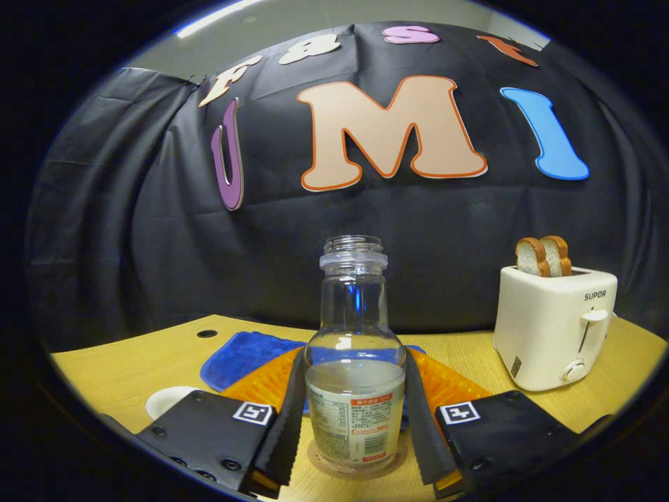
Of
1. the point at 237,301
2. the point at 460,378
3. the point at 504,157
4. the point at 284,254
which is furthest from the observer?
the point at 237,301

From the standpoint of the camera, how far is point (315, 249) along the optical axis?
0.469 m

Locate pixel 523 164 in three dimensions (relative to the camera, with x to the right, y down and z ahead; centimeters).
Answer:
(36.2, -19.9, 28.3)

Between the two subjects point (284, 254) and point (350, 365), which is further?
point (284, 254)

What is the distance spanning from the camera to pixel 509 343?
0.729ft

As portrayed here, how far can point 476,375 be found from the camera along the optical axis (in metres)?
0.231

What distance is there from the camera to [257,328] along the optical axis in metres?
0.541

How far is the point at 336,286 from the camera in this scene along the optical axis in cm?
11.6

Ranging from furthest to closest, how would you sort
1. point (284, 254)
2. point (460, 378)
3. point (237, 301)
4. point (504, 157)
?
point (237, 301)
point (284, 254)
point (504, 157)
point (460, 378)

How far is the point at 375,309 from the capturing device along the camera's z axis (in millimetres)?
113

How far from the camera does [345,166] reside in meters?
0.405

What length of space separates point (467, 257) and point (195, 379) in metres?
0.548

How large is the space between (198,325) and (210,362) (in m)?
0.338

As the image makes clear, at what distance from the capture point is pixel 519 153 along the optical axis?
0.283 m

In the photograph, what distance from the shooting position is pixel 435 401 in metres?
0.069

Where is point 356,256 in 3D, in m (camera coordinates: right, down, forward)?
(0.012, 0.003, 0.116)

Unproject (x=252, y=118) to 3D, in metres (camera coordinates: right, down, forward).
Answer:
(-0.249, -0.430, 0.499)

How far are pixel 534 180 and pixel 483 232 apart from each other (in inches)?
6.90

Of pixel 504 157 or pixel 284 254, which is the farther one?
pixel 284 254

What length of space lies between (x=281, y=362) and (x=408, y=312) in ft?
1.203

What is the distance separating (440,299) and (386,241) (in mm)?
172

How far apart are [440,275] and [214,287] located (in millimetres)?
630

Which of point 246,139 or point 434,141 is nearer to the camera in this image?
point 434,141
